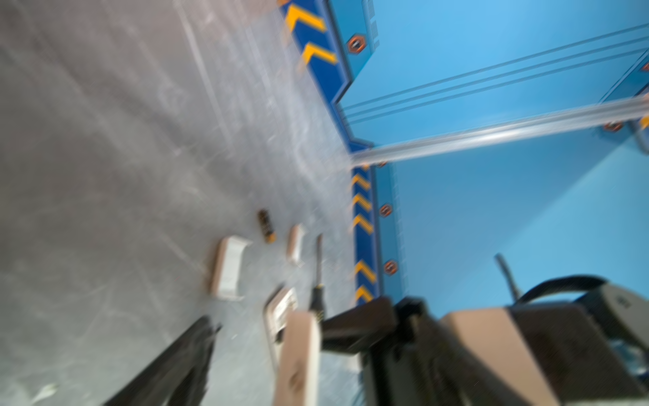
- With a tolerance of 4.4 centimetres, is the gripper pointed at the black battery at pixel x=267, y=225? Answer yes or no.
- No
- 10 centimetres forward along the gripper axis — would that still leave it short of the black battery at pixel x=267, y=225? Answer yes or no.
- Yes
